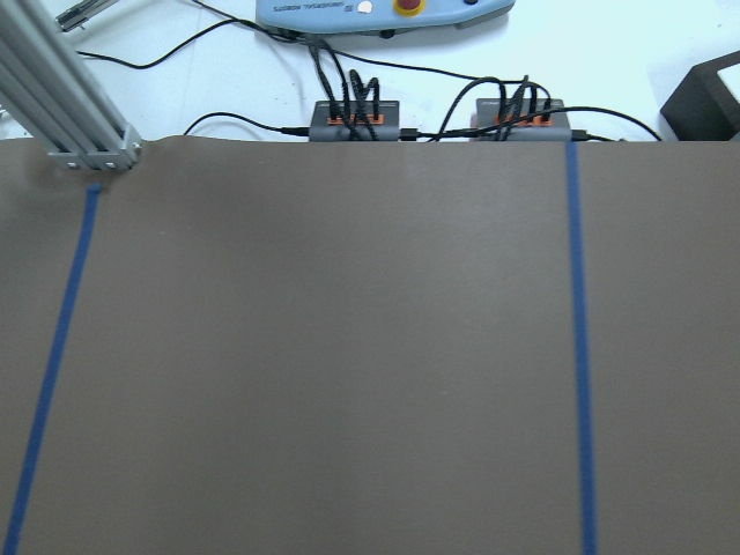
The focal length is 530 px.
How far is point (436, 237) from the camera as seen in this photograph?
431 mm

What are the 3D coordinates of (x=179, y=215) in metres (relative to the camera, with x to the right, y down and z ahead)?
(-0.159, -0.050, 0.445)

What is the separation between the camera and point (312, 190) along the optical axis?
0.449 m

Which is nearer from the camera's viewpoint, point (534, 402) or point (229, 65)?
point (534, 402)

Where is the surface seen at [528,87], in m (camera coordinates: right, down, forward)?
(0.156, -0.185, 0.523)

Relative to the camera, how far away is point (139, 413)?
392mm

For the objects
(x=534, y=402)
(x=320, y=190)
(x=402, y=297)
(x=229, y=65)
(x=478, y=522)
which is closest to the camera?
(x=478, y=522)

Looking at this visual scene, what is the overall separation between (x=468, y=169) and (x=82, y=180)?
332 mm

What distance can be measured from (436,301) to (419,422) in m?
0.092

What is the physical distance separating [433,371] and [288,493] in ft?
0.437

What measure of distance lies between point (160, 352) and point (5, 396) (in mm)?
119

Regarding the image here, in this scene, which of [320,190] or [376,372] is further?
[320,190]

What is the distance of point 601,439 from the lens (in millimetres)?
376

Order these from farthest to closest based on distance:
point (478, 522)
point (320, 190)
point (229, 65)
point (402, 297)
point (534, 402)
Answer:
1. point (229, 65)
2. point (320, 190)
3. point (402, 297)
4. point (534, 402)
5. point (478, 522)

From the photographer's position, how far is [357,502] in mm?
368

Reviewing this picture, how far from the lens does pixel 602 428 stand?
0.379 metres

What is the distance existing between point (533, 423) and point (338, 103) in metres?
0.350

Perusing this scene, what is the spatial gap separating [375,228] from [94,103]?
0.246 m

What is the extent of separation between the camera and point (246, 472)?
1.235 feet

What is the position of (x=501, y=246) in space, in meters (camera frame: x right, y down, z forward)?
(0.105, -0.023, 0.427)

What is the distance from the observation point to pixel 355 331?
0.408 m

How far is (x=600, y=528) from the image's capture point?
14.10 inches
